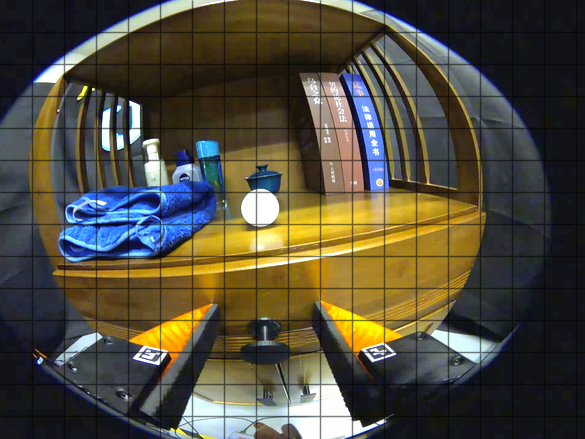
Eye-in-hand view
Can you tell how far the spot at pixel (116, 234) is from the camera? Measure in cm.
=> 12.5 centimetres
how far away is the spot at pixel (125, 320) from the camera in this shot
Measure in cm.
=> 11.6 centimetres
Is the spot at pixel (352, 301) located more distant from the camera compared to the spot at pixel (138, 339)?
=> Yes
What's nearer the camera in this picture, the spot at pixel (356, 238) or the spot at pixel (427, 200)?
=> The spot at pixel (356, 238)
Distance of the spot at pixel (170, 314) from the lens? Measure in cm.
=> 11.9 centimetres
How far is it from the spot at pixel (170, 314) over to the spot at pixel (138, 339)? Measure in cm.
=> 6.1 centimetres
